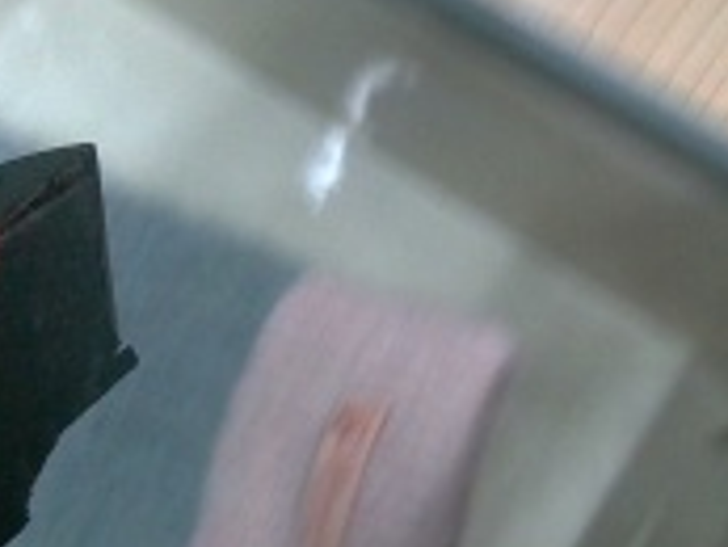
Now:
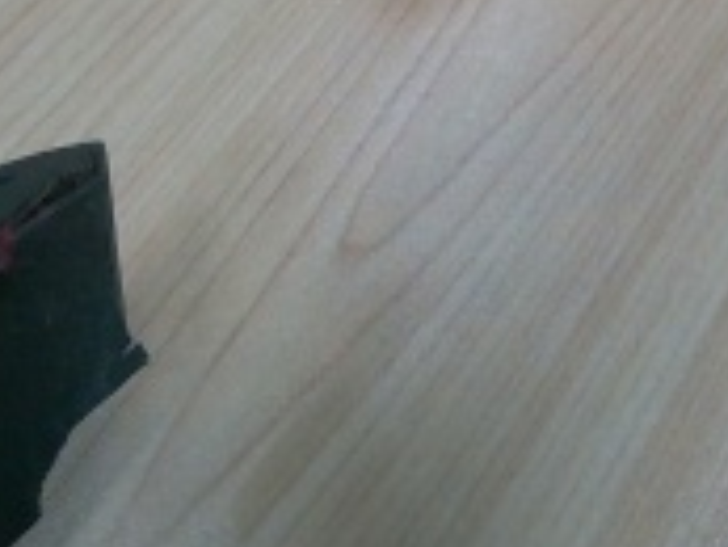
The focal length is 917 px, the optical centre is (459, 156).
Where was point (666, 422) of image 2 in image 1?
out of view
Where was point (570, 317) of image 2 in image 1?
out of view
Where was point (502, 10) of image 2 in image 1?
out of view
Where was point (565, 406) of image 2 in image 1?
out of view
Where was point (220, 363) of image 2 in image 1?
out of view
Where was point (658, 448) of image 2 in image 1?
out of view
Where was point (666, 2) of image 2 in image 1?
out of view
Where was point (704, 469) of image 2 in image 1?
out of view
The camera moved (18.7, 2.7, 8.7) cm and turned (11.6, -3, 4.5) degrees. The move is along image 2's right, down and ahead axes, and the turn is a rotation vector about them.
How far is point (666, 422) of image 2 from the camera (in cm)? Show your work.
In image 1: out of view, so can't triangulate
Depth: about 11.1 cm
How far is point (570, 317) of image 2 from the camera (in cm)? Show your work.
In image 1: out of view, so can't triangulate
Depth: about 12.0 cm
